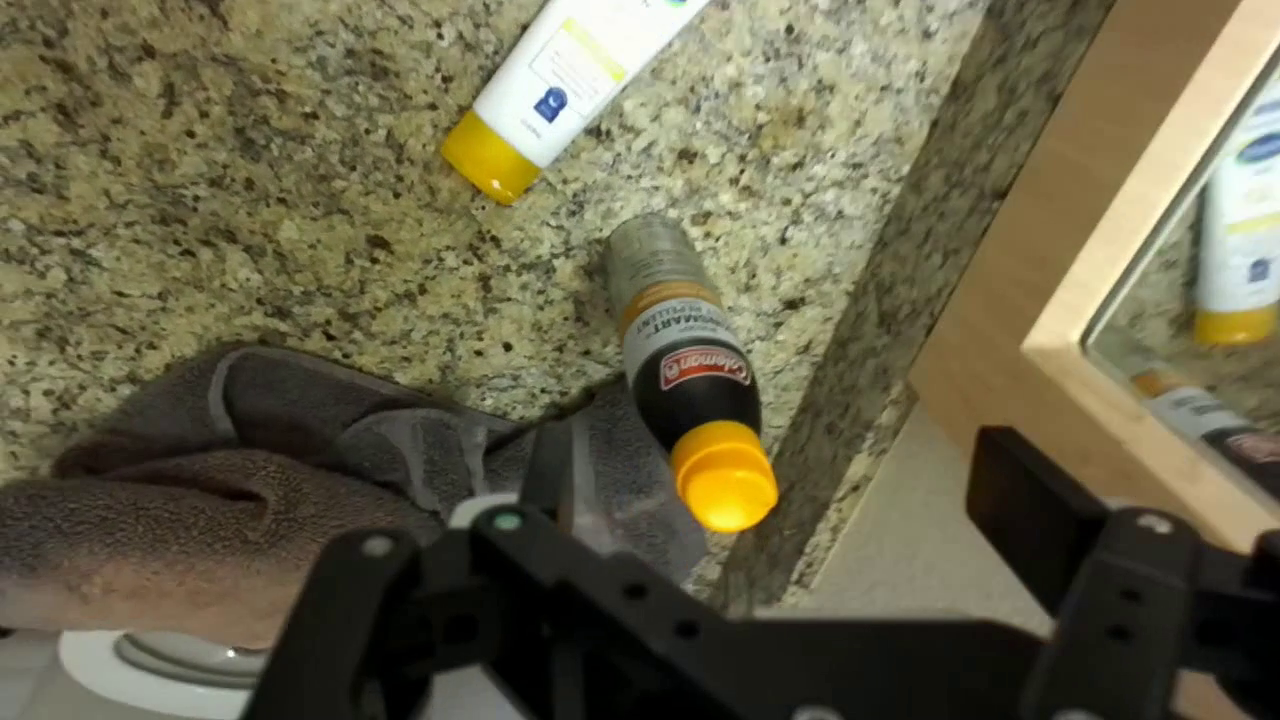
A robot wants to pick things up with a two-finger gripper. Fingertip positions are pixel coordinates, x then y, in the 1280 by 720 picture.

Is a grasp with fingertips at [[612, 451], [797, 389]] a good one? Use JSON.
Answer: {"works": true}

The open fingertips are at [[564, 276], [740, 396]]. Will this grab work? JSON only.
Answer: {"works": false, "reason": "finger_hits_object"}

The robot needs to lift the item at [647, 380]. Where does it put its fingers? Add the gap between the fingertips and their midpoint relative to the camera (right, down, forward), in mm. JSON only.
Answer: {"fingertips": [[636, 452], [783, 412]], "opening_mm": 54, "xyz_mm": [25, 25, 262]}

